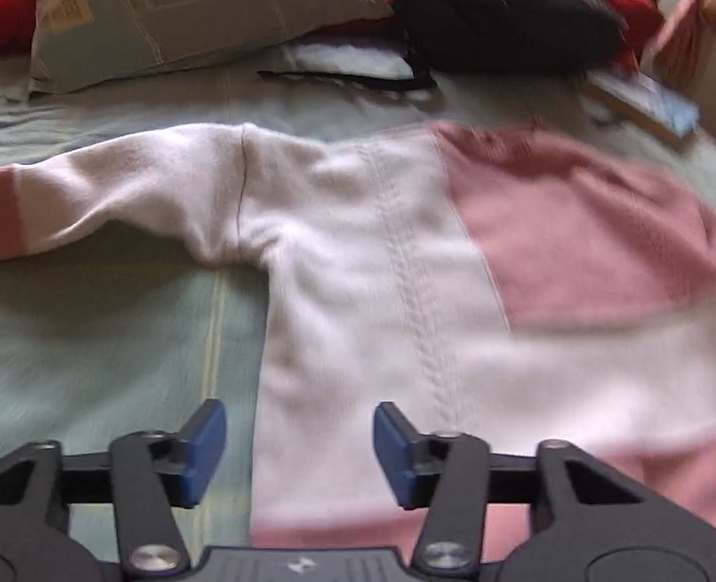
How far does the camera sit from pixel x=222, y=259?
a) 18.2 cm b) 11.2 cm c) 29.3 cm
c
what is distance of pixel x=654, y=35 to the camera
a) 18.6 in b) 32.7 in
b
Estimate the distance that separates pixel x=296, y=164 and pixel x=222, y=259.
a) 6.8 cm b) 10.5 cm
b
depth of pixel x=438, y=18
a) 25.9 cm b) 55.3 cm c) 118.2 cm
b
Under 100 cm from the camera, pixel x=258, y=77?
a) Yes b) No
a
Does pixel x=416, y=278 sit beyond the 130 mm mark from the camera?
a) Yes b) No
a
